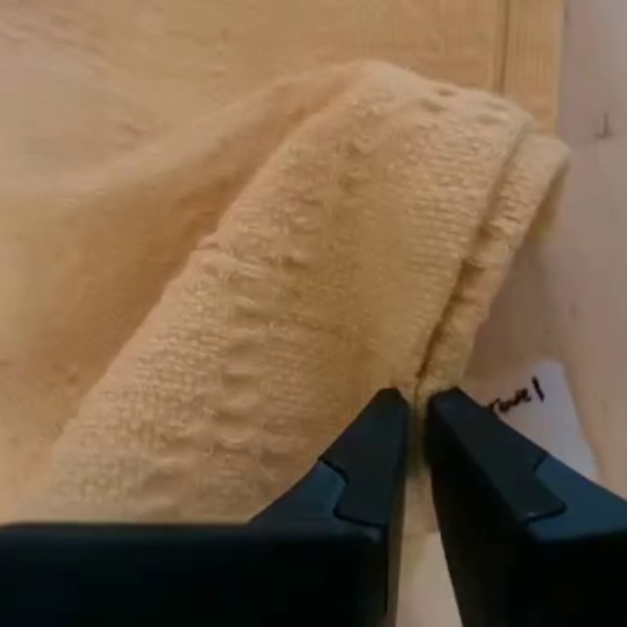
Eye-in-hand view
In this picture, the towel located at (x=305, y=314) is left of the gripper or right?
left
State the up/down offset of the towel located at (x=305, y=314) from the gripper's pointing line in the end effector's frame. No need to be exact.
up by 2 centimeters
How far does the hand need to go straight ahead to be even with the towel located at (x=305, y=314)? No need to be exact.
1 centimeter
